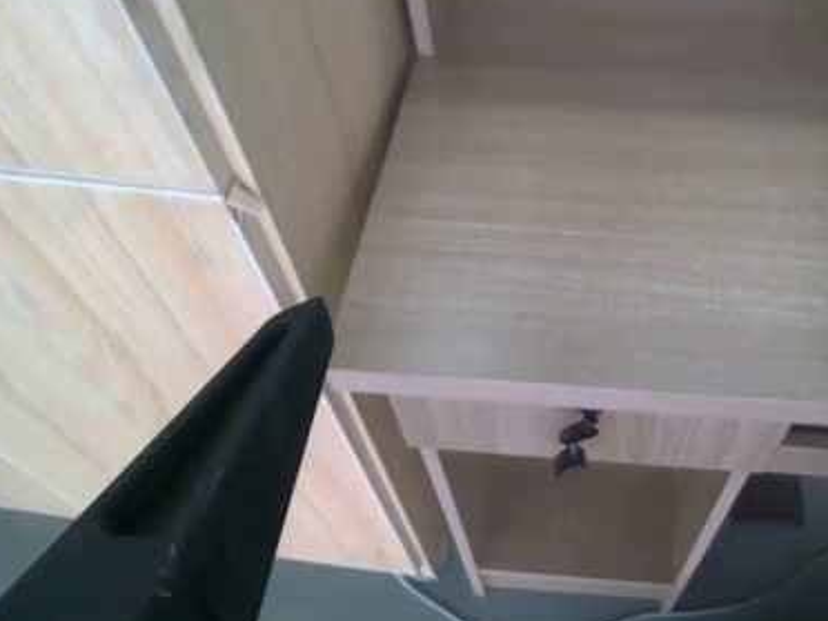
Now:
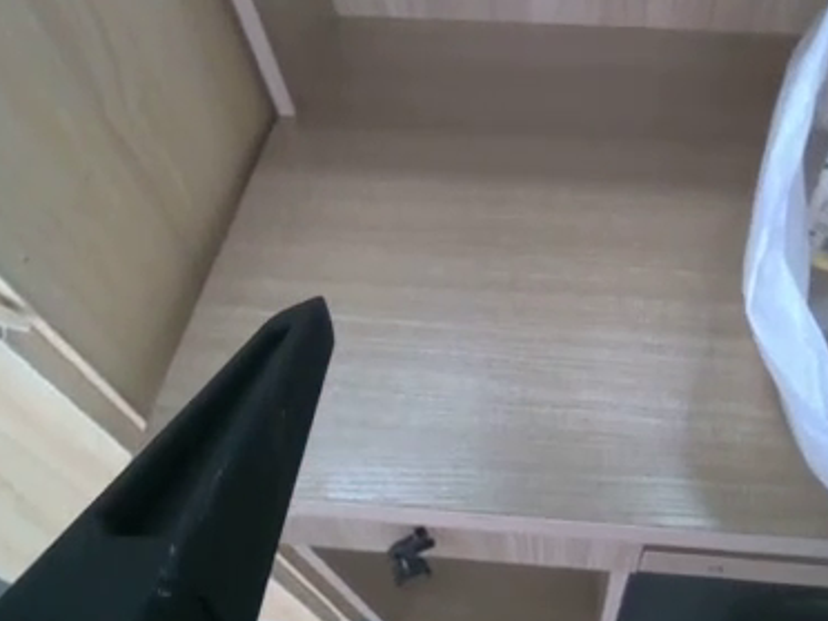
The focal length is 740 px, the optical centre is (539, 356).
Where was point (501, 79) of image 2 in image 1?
[621, 24]
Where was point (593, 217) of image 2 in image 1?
[724, 143]
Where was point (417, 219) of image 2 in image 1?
[562, 144]
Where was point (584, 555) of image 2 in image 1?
[721, 453]
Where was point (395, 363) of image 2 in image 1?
[560, 266]
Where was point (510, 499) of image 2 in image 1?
[684, 379]
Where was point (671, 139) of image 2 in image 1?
[786, 77]
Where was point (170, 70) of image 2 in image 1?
out of view
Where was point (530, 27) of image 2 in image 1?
out of view
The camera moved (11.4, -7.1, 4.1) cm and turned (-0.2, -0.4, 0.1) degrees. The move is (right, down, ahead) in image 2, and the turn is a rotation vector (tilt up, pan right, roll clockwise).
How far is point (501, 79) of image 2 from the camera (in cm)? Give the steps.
In image 1: (621, 24)
Lens distortion: small
With the camera's turn undone = (621, 24) rotated by (0.2, 0.4, -0.1) degrees = (626, 20)
Shift in x = 626 - 501 = 125 px
Pixels from centre = 626 - 539 = 87 px
Depth = (focal length * move right - pixels from centre * move ahead) / shift = (740 * 11.4 - 87 * 4.1) / 125 = (8436 - 356.7) / 125 = 8079.3 / 125 = 64.6 cm
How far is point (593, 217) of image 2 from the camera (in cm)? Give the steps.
In image 1: (724, 143)
Lens distortion: small
With the camera's turn undone = (724, 143) rotated by (0.2, 0.4, -0.1) degrees = (729, 139)
Shift in x = 729 - 593 = 136 px
Pixels from centre = 729 - 539 = 190 px
Depth = (focal length * move right - pixels from centre * move ahead) / shift = (740 * 11.4 - 190 * 4.1) / 136 = (8436 - 779) / 136 = 7657 / 136 = 56.3 cm
